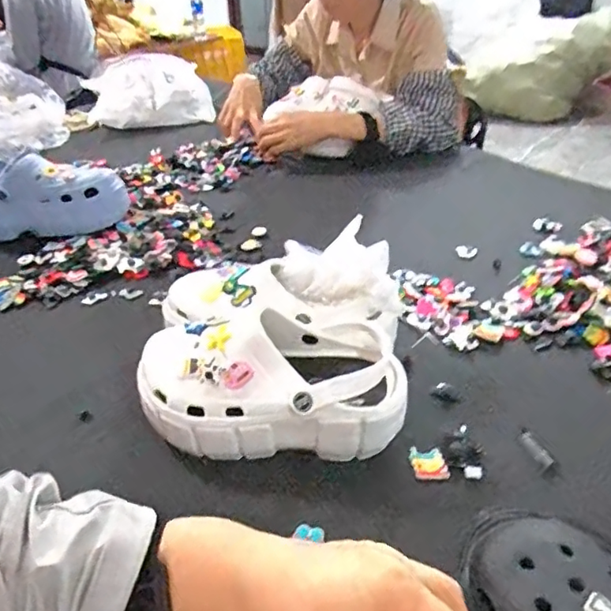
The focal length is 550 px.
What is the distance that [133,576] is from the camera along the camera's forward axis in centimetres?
25.4

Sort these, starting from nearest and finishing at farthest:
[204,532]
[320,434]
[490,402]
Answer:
[204,532] → [320,434] → [490,402]

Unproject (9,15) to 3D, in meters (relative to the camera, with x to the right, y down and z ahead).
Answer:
(-1.028, -1.006, 1.844)

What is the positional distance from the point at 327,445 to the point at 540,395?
0.740ft

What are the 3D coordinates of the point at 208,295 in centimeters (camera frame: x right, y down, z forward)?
(-10.3, -1.1, 57.9)

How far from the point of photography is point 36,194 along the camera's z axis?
809 mm

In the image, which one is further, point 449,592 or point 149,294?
point 149,294

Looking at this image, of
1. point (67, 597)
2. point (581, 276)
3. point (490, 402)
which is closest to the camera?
point (67, 597)

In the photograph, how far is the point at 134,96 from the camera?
1294 mm

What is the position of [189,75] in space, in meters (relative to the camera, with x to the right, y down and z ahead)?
(-0.285, -0.567, 1.326)

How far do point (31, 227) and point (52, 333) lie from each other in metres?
0.25

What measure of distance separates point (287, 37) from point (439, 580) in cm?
125.6

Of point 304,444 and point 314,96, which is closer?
point 304,444

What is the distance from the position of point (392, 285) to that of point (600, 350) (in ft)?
0.81

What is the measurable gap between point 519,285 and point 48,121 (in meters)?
1.13

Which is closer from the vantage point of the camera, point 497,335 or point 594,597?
point 594,597

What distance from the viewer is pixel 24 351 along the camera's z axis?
0.68 m

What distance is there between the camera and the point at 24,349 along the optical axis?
2.237ft

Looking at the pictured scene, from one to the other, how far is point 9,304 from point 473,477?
60.3 centimetres

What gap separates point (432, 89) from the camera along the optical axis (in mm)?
1050

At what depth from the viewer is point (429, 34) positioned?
111.1 centimetres

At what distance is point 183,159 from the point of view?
1.07m

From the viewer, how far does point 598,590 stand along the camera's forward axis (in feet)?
1.01
